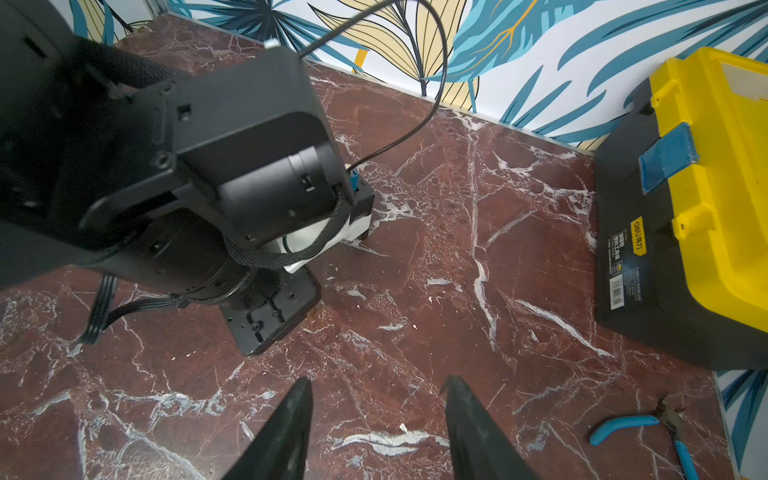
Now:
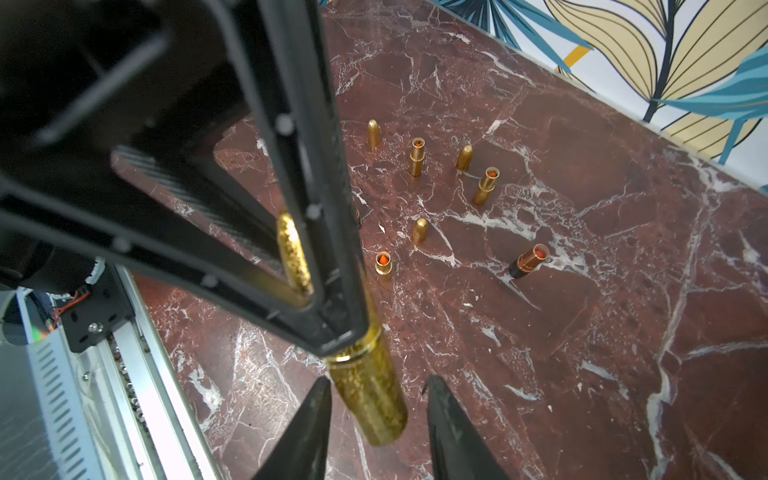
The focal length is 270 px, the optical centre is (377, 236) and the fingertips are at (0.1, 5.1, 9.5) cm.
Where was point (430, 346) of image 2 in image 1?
[307, 328]
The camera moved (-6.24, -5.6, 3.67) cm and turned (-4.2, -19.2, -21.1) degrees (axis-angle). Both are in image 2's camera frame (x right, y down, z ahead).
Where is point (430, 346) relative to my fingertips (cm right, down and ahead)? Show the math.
Match in image 1: (307, 328)
Lens distortion: small
Corrected for the turn = (307, 328) rotated by (4.2, 19.2, 21.1) degrees = (375, 290)
Shift in y = 290 - 346 = -56 px
Pixels from centre = 290 - 236 = 54 px
Depth = (focal length * move down - pixels from centre * move ahead) / shift = (270 * (-5.6) - 54 * 3.67) / (-56) = (-1512 - 198.18) / (-56) = -1710.18 / (-56) = 30.5 cm
Right of the camera ≈ 6.0 cm
Down from the camera ≈ 11.5 cm
From the fingertips = (right, down, depth) - fingertips = (6.0, 11.5, 30.5) - (0.1, 5.1, 9.5) = (5.9, 6.4, 21.0) cm
Would the fingertips close on that exact spot? no
